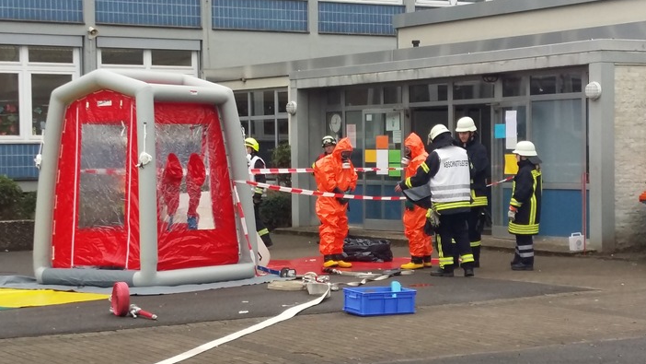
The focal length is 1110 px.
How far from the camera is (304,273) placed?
47.5 feet

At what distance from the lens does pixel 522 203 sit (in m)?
14.5

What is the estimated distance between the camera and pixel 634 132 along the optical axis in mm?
16045

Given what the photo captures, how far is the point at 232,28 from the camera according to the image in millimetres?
27972

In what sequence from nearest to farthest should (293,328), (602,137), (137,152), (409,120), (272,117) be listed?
1. (293,328)
2. (137,152)
3. (602,137)
4. (409,120)
5. (272,117)

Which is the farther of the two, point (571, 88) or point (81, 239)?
point (571, 88)

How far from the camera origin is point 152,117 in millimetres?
12508

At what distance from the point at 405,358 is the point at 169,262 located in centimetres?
491

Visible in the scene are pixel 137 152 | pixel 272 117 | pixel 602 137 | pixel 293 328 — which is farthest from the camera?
pixel 272 117

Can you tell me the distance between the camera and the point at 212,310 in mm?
11146

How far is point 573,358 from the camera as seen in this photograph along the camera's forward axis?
877cm

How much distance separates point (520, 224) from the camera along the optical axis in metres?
14.5

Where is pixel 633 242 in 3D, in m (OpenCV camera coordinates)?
(4.46, 0.87, 15.99)

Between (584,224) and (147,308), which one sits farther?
(584,224)

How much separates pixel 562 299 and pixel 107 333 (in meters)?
5.00

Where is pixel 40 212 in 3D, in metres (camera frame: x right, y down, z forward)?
(-3.44, 0.37, 13.53)

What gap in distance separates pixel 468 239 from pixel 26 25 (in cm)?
1454

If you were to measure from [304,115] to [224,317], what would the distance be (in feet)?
35.5

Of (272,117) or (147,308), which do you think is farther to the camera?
(272,117)

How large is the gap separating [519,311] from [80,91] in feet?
18.9

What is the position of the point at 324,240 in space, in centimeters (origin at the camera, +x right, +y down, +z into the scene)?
(2, 76, 1467)

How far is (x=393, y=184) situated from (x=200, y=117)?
696 centimetres

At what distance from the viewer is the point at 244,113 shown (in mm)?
25227
